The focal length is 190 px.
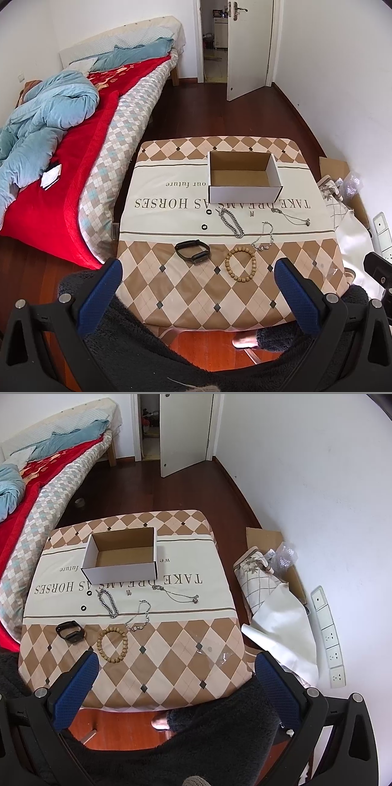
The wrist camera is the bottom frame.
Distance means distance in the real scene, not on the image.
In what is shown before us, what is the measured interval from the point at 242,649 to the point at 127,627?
0.26 metres

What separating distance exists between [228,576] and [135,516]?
2.103ft

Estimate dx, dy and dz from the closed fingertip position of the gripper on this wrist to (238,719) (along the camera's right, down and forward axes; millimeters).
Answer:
(100, 200, 157)

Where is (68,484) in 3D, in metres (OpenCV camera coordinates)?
(-0.673, -0.593, 0.712)

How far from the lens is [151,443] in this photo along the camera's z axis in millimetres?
2244

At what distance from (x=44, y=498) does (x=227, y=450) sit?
169.9 centimetres

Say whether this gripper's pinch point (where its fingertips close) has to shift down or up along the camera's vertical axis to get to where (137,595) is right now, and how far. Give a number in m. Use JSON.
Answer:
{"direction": "up", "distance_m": 0.030}

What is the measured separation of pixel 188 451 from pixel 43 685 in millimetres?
2170

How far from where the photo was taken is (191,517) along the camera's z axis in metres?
0.60

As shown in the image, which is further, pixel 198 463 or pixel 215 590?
pixel 198 463

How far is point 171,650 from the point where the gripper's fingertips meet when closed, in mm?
266

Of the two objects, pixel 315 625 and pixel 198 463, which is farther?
pixel 198 463

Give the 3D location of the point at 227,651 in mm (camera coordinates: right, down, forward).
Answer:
(72, 134, 389)

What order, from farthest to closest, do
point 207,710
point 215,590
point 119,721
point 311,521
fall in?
point 311,521 > point 119,721 > point 215,590 > point 207,710

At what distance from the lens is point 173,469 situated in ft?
5.27

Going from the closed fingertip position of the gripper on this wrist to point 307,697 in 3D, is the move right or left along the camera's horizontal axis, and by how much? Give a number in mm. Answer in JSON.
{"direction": "right", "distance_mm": 64}

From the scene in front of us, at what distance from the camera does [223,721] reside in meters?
0.29

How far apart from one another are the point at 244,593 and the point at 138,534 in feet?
1.82

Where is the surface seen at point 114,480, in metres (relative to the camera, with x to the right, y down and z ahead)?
(-0.791, -1.130, 1.516)

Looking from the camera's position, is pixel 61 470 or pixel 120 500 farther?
pixel 120 500

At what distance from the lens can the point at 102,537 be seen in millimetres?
444

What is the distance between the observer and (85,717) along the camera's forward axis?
568 millimetres

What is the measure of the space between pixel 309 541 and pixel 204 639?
0.72 m

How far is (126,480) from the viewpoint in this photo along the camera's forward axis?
1525mm

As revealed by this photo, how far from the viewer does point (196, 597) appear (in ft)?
1.47

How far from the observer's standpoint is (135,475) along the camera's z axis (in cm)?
157.5

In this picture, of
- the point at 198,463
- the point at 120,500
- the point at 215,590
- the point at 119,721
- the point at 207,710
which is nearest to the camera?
the point at 207,710
